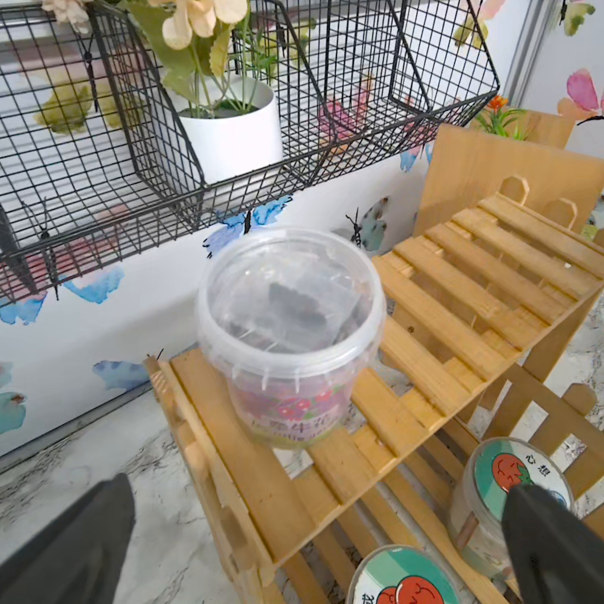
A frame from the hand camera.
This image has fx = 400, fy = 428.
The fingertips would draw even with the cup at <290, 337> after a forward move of 45 millimeters.
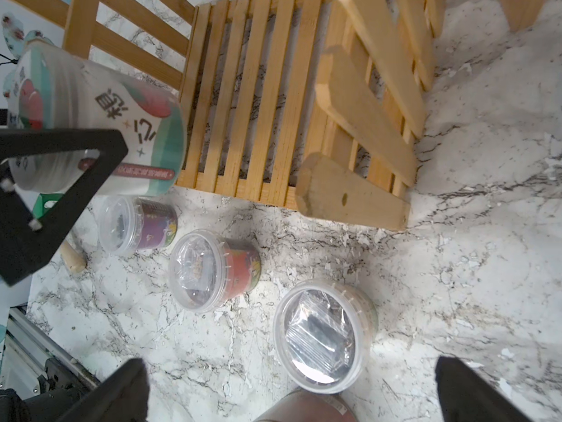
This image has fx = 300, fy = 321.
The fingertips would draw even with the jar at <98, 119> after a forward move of 118 millimeters.
